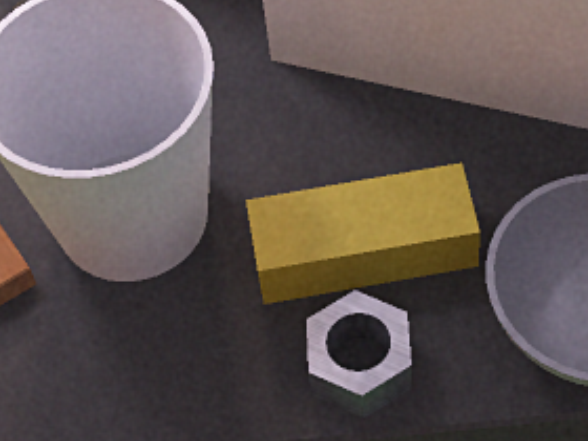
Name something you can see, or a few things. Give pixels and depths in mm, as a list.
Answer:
- block (364, 234): 629 mm

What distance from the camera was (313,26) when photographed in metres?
0.679

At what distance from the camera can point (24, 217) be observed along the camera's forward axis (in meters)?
0.676

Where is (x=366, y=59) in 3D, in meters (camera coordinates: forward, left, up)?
(0.687, -0.031, 0.068)

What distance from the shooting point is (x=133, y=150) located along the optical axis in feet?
2.238

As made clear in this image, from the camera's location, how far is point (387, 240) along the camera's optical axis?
0.626m

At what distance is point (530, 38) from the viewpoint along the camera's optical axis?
640mm

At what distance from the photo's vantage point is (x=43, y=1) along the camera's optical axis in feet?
2.001

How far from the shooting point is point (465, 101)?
690 mm

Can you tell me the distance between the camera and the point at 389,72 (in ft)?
2.262
